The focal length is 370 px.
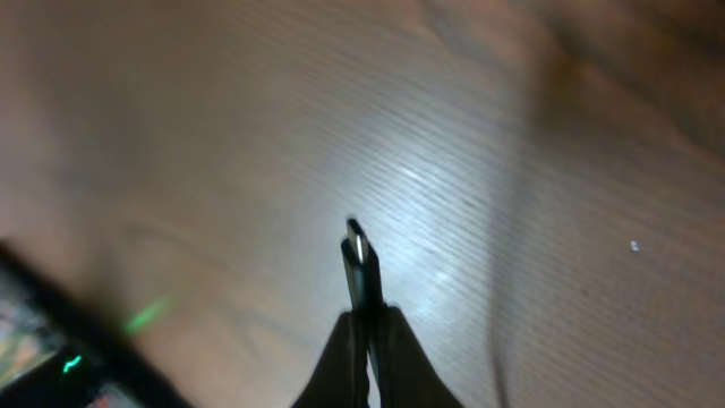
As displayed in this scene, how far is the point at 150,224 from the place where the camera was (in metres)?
0.271

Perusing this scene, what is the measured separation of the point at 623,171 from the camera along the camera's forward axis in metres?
0.123

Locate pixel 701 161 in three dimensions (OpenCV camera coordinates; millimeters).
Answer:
(106, -13, 113)

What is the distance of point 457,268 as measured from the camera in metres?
0.166

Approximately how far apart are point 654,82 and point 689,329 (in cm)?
8.9

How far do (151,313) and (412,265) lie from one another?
0.265 meters

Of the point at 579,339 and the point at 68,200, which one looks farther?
the point at 68,200

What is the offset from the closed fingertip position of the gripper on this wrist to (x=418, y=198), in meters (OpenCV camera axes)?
(0.026, -0.036, 0.067)

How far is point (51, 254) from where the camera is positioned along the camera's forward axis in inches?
14.93

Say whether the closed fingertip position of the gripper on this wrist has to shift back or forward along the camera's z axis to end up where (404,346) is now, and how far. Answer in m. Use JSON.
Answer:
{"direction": "back", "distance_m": 0.024}

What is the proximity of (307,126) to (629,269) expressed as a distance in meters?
0.144

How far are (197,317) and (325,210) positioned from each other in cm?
17.2

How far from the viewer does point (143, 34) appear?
20.4 centimetres

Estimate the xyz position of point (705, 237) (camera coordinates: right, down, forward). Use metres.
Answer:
(0.114, 0.012, 0.120)

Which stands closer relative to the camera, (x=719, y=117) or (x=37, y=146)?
(x=719, y=117)

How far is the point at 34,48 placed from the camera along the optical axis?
25.7 cm

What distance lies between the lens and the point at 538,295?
0.153 m

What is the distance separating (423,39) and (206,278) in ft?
0.708

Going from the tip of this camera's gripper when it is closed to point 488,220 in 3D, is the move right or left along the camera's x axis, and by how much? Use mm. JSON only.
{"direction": "right", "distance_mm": 54}

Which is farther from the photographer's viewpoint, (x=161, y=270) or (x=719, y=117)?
(x=161, y=270)

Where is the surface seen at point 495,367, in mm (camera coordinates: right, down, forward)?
(66, 79, 175)

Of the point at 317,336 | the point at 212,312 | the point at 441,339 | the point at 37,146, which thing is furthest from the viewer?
the point at 37,146

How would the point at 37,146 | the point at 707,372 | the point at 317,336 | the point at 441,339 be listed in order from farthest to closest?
1. the point at 37,146
2. the point at 317,336
3. the point at 441,339
4. the point at 707,372

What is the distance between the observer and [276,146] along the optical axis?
0.189 metres

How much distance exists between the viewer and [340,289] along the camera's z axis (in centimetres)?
20.4

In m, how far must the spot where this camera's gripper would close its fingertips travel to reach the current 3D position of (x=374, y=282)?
0.014

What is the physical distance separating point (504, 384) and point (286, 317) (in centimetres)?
13.2
